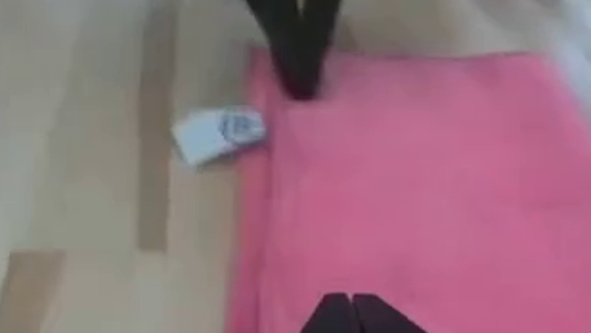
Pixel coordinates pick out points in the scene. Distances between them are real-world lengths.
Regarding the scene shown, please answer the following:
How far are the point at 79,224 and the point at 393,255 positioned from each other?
9.6 centimetres

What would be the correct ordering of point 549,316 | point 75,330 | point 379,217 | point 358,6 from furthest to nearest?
point 358,6
point 379,217
point 549,316
point 75,330

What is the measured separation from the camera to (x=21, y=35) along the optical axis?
10.75 inches

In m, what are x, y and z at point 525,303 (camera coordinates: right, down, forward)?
(0.067, 0.040, 0.180)

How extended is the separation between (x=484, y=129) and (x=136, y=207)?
14.3cm

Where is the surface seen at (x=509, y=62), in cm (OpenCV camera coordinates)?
(10.7, -5.2, 31.7)

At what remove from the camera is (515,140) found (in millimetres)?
251

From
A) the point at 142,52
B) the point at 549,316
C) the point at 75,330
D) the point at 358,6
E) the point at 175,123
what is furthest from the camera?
the point at 358,6

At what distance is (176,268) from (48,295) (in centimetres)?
3.5

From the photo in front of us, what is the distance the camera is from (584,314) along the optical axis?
18.0 cm

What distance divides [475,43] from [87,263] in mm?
243

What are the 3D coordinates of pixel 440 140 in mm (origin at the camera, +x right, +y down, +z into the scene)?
(56, -10, 243)

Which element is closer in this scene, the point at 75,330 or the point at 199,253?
the point at 75,330

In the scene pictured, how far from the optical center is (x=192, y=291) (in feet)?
0.56

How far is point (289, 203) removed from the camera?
201mm

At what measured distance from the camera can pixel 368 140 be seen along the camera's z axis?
9.31 inches

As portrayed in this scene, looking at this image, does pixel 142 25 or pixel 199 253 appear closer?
pixel 199 253

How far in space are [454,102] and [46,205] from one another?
0.558 ft

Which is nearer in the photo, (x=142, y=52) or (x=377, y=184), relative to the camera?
(x=377, y=184)

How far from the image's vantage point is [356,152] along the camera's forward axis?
229 millimetres

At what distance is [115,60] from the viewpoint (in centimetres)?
26.7

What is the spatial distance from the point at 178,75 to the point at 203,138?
0.05m

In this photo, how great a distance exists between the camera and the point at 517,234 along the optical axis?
0.670ft
